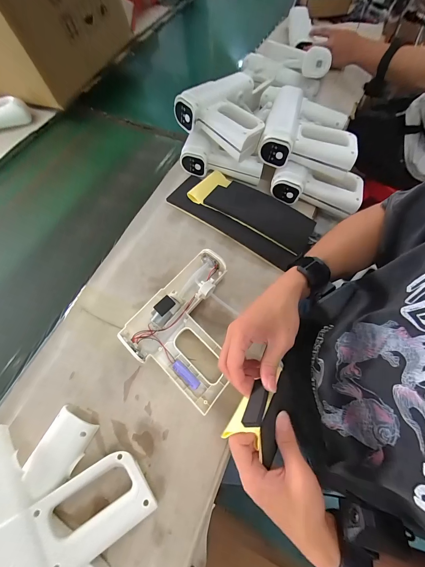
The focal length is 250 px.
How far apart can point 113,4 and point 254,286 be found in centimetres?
82.9

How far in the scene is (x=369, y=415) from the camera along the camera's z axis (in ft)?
0.998

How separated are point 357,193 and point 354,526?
530 mm

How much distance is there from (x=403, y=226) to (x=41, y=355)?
1.896ft

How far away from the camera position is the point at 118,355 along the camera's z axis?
0.413m

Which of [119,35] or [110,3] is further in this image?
[119,35]

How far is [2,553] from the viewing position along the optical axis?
0.264 m

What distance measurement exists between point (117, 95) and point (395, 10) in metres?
0.963

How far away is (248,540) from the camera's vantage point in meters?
0.431

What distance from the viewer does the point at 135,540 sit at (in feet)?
1.035

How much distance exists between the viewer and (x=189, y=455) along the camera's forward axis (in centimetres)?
35.7

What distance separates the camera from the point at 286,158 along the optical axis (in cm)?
49.2

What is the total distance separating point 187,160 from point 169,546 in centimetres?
63.9

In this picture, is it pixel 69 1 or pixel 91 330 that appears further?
pixel 69 1

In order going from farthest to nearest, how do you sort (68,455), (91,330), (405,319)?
(91,330), (68,455), (405,319)

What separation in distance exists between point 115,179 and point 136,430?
0.531 metres

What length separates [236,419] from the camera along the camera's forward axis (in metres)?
0.284

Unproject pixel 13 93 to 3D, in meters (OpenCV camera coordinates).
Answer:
(-0.520, -0.497, 0.654)

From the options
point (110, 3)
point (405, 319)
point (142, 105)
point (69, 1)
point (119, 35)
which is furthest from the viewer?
point (142, 105)

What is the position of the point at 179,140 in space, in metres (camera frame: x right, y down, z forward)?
(-0.085, -0.366, 0.643)

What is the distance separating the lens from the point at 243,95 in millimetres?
564

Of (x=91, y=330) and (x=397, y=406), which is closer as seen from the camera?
(x=397, y=406)

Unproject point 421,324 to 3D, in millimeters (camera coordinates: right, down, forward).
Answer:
(199, 39, 239)
